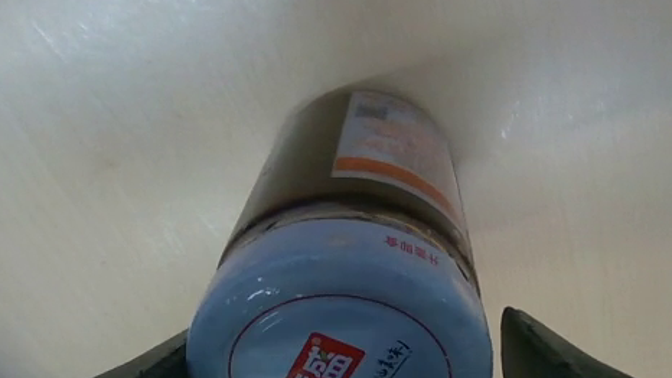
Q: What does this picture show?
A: It shows a close-up of a lidded jar with a label on its side, between dark gripper fingers over a pale surface.
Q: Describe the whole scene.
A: A jar with a pale lid is seen close up from its lid end, against a plain, pale, slightly shiny surface. The lid has a red logo and a thin dark red ring, and a label with an orange stripe is on the jar's side. Dark shapes, likely the gripper's fingers, show at the bottom on either side of the lid.
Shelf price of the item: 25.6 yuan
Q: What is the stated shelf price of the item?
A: 25.6 yuan
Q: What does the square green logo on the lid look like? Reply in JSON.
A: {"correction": "The logo on the lid is red, not green", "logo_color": "red", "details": "white characters on a red patch"}
